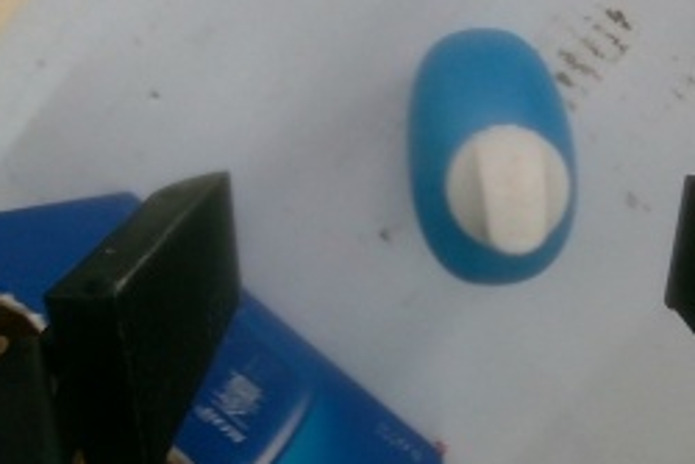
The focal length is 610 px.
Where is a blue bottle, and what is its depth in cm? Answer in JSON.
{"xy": [490, 145], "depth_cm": 15.8}
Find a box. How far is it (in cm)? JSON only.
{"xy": [293, 454], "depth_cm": 25.0}
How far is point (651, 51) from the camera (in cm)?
33.9
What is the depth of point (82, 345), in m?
0.068
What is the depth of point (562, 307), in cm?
35.5
